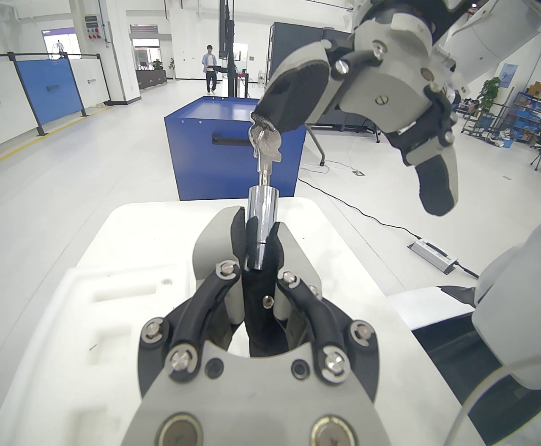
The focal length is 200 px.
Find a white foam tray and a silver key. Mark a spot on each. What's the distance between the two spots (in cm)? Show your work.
White foam tray: pixel (85, 295), depth ≈ 30.9 cm
Silver key: pixel (266, 148), depth ≈ 13.2 cm
Offset across the image ≈ 32.6 cm
Depth offset = 30.9 - 13.2 = 17.7 cm
Distance = sqrt(offset across the image^2 + depth offset^2) = sqrt(32.6^2 + 17.7^2) = 37.1 cm
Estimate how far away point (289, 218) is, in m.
0.574
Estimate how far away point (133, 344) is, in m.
0.259
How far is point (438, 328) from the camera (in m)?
0.608
